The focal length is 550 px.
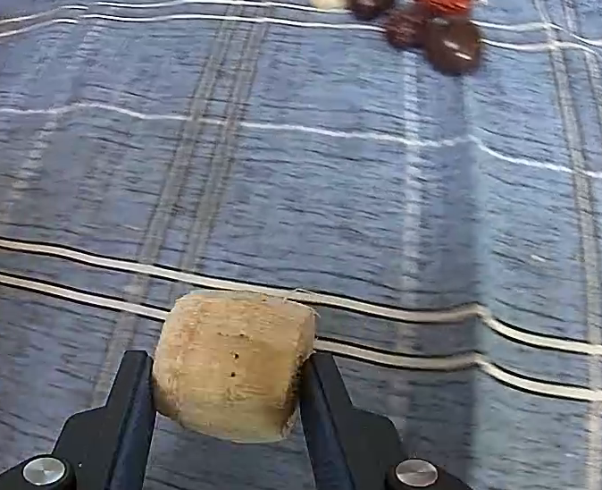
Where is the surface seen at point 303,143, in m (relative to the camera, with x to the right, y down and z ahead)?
(0.001, -0.038, 0.205)

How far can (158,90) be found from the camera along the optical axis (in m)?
0.229

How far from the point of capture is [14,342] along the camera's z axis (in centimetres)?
16.7

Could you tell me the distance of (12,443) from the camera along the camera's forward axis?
0.483 ft

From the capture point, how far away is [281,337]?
0.111 metres

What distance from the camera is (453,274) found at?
0.170m

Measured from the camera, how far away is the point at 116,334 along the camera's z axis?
0.167 meters

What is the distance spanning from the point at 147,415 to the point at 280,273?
8.2 cm

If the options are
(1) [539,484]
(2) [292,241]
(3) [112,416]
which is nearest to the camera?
(3) [112,416]

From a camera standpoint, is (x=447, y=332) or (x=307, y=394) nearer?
(x=307, y=394)

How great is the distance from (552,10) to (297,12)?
0.130 m

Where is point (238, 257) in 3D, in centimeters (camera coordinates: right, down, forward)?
(-2.1, 0.4, 18.0)

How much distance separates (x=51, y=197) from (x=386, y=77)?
146 millimetres

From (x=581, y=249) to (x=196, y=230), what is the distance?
5.28 inches

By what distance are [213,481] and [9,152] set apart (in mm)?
169

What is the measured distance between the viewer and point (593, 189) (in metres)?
0.182

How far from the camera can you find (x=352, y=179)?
0.637 feet

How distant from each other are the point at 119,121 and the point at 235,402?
15.5 centimetres

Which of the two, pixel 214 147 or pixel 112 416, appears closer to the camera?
pixel 112 416

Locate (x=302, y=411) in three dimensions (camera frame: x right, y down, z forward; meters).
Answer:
(0.001, 0.034, 0.109)

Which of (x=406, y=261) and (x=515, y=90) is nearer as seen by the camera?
(x=406, y=261)

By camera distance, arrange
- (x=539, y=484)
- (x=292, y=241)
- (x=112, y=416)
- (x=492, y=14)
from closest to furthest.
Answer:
1. (x=112, y=416)
2. (x=539, y=484)
3. (x=292, y=241)
4. (x=492, y=14)

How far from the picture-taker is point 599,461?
0.435 ft
